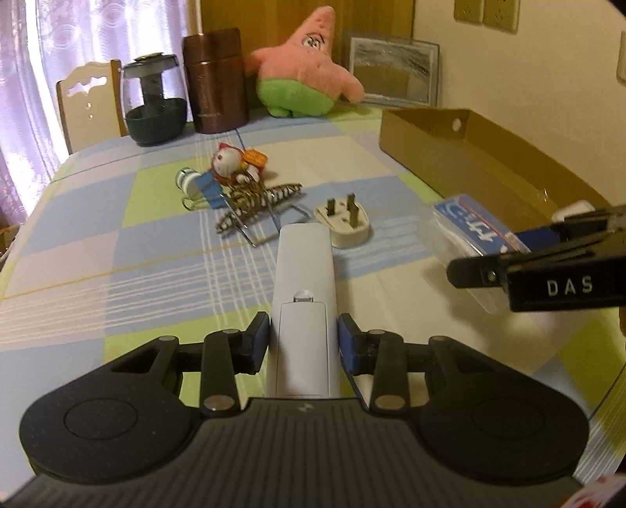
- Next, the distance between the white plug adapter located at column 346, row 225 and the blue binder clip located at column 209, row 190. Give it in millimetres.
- 153 millimetres.
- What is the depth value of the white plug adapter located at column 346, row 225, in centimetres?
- 26.4 centimetres.
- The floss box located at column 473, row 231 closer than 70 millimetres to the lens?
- No.
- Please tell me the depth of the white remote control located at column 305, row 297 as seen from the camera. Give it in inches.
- 6.5 inches.
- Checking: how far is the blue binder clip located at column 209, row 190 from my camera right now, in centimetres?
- 30.4 centimetres.
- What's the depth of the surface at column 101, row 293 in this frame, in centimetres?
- 22.3 centimetres.
